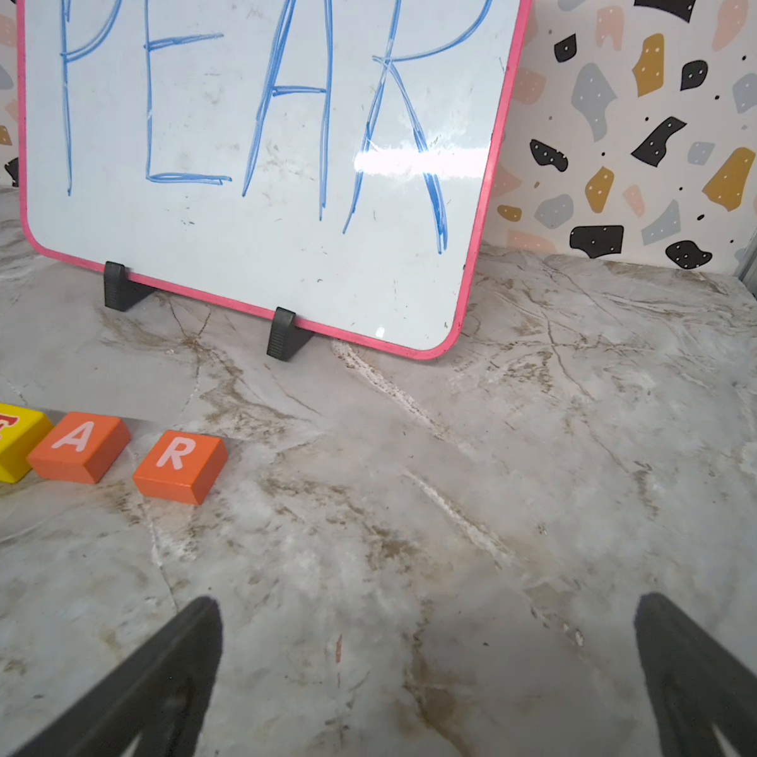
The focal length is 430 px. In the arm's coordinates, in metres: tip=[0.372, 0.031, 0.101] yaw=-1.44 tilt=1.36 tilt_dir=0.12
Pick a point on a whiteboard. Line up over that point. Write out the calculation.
Whiteboard: at (254, 250)
Going straight down, the gripper lands at: (414, 737)
Offset right in the picture ≈ -0.119 m
Offset up in the picture ≈ 0.227 m
Picture right, in the arm's axes = (cos(yaw), sin(yaw)) = (cos(-1.44), sin(-1.44)) = (0.130, -0.991)
Picture up, in the arm's axes = (-sin(yaw), cos(yaw)) = (0.991, 0.130)
Move = offset right · picture right + offset up · picture up = -0.119 · (0.130, -0.991) + 0.227 · (0.991, 0.130) = (0.209, 0.147) m
Goal = tip + move = (0.372, 0.031) + (0.209, 0.147) = (0.581, 0.178) m
Distance to move = √(0.209² + 0.147²) = 0.256 m
Lined up to begin with (within 0.02 m)? 0.256 ≥ 0.02, so no
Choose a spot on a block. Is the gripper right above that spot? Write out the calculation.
Block: at (81, 449)
Going straight down, the gripper lands at: (414, 737)
Offset right in the picture ≈ -0.170 m
Offset up in the picture ≈ 0.098 m
Picture right, in the arm's axes = (cos(yaw), sin(yaw)) = (cos(-1.44), sin(-1.44)) = (0.130, -0.991)
Picture up, in the arm's axes = (-sin(yaw), cos(yaw)) = (0.991, 0.130)
Move = offset right · picture right + offset up · picture up = -0.170 · (0.130, -0.991) + 0.098 · (0.991, 0.130) = (0.075, 0.181) m
Goal = tip + move = (0.372, 0.031) + (0.075, 0.181) = (0.447, 0.212) m
Distance to move = √(0.075² + 0.181²) = 0.196 m
Lined up (within 0.02 m)? 0.196 ≥ 0.02, so no
